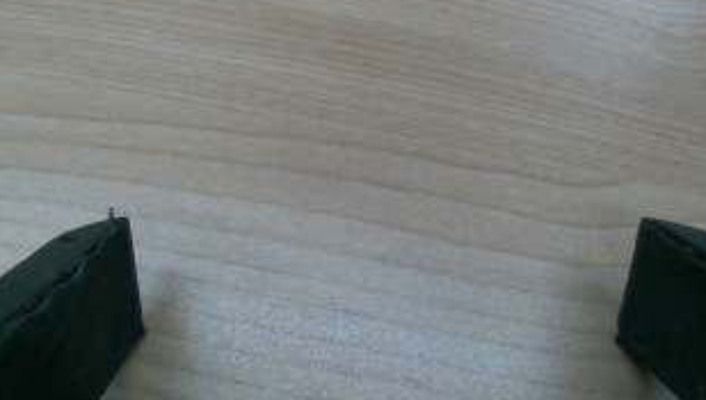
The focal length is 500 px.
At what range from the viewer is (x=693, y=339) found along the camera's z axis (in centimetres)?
7.3

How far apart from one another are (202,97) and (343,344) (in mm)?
68

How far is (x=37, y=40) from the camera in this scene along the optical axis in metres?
0.127

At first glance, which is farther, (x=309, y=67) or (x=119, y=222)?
(x=309, y=67)

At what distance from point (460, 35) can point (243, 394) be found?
0.333ft

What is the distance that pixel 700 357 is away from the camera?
0.072 metres

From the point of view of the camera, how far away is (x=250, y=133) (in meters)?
0.116

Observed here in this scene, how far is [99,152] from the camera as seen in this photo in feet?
0.369

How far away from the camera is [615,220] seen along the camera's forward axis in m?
0.109

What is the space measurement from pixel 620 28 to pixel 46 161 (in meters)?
0.148

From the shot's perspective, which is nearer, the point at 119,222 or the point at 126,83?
the point at 119,222

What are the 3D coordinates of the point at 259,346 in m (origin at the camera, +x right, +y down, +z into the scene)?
(-0.018, 0.028, 0.095)

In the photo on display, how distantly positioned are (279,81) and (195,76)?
0.84 inches

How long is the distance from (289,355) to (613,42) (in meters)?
0.114

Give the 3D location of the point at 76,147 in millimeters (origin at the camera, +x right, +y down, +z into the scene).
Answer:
(-64, -12, 113)

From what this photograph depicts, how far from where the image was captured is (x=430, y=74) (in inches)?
4.95

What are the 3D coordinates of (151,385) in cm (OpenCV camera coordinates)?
(-3.8, 3.5, 9.1)

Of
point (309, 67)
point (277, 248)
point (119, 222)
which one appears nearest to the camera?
point (119, 222)

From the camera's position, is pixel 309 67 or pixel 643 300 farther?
pixel 309 67

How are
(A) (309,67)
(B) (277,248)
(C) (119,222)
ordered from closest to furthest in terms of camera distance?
(C) (119,222), (B) (277,248), (A) (309,67)

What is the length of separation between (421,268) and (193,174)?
5.4 centimetres

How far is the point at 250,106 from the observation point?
0.119 metres

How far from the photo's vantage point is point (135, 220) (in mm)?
105
